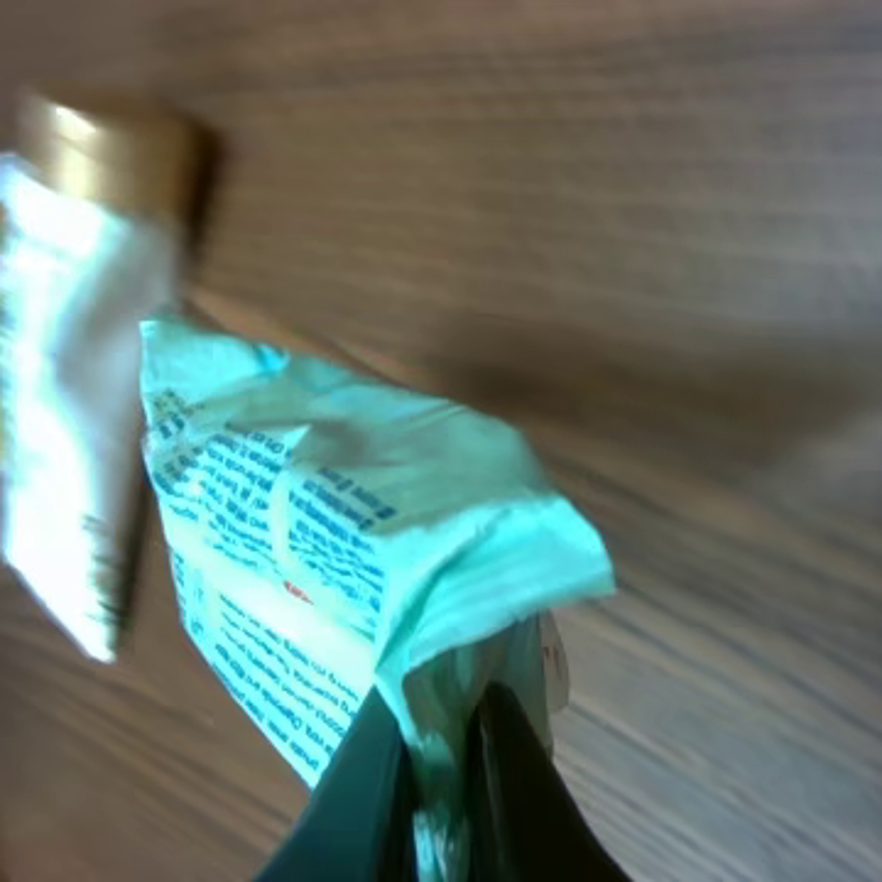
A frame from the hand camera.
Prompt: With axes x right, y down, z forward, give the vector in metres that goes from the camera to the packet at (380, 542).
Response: (-0.007, 0.013, 0.097)

